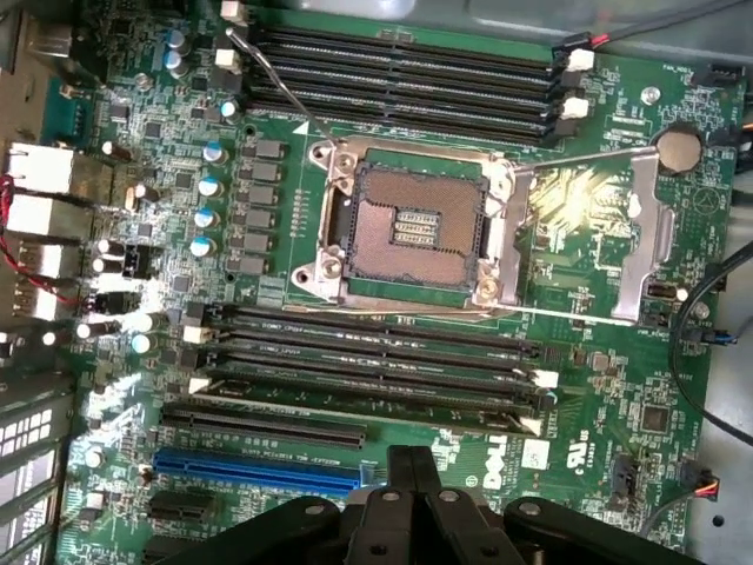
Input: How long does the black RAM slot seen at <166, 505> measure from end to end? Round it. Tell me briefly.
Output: Probably 3 centimetres.
